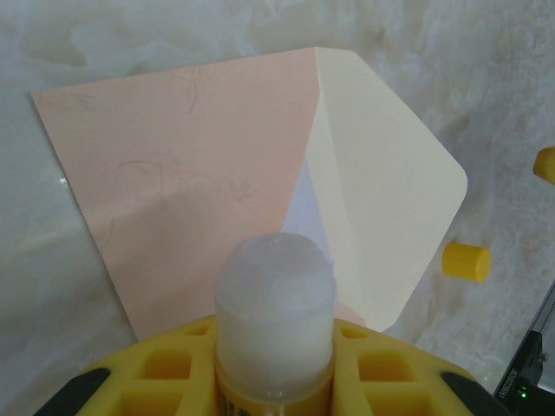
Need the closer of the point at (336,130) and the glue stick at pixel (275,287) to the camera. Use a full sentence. For the point at (336,130) versus the glue stick at pixel (275,287), closer to the camera is the glue stick at pixel (275,287).
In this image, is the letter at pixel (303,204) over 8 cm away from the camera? yes
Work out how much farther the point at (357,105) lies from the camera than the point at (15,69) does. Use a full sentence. The depth of the point at (357,105) exceeds that of the point at (15,69) by 8.6 cm.
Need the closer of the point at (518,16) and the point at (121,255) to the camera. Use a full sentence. Comparing how far the point at (518,16) and the point at (121,255) are from the camera, the nearer is the point at (121,255).
